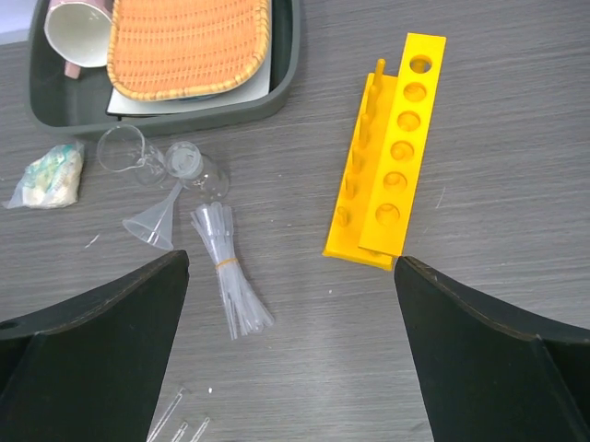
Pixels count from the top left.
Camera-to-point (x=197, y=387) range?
Approximately 40.1 cm.
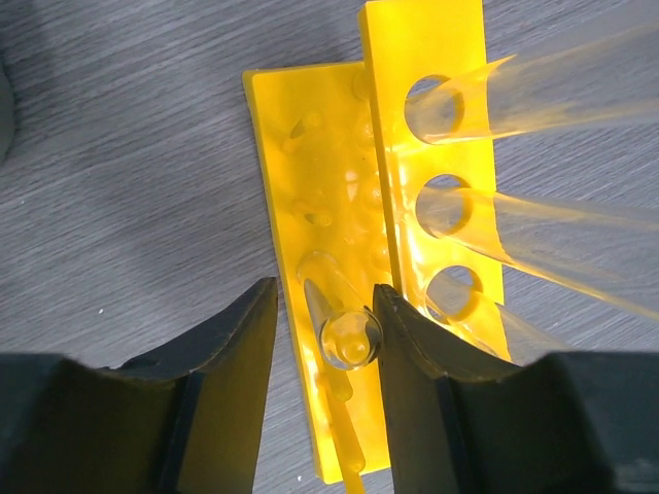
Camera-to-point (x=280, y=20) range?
Approximately 20.1 cm.
